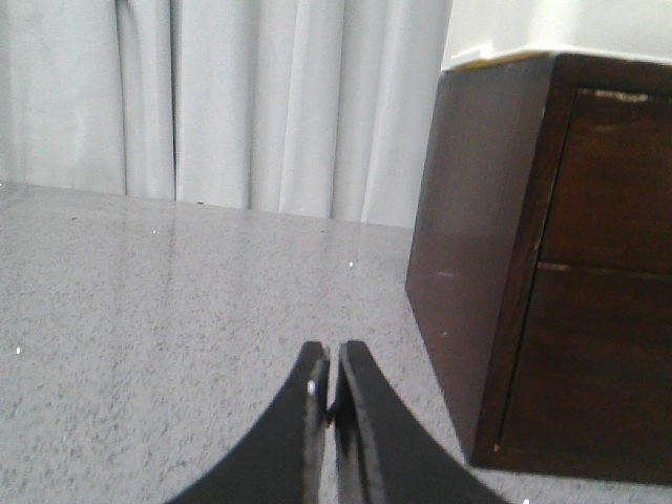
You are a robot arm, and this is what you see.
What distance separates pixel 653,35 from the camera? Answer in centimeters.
22.9 cm.
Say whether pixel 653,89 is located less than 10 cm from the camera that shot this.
No.
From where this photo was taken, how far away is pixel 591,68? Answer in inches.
8.9 in.
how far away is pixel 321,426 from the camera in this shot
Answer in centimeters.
7.9 cm.
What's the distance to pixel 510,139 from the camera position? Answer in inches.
10.4 in.
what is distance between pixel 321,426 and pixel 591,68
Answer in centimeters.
21.0 cm.
